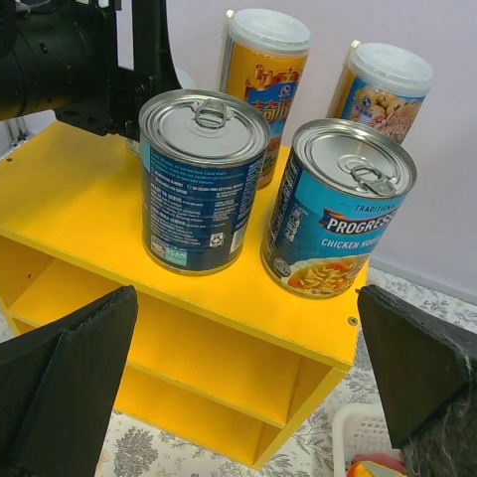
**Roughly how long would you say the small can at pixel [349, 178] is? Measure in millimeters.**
Estimated 135 millimeters.

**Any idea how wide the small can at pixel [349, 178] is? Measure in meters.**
0.078 meters or so.

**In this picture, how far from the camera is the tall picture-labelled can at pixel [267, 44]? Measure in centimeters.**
28.3 centimeters.

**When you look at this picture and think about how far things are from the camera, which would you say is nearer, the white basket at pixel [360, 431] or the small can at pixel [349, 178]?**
The small can, it seems.

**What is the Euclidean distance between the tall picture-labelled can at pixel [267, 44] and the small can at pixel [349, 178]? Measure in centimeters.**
Looks like 12.0 centimeters.

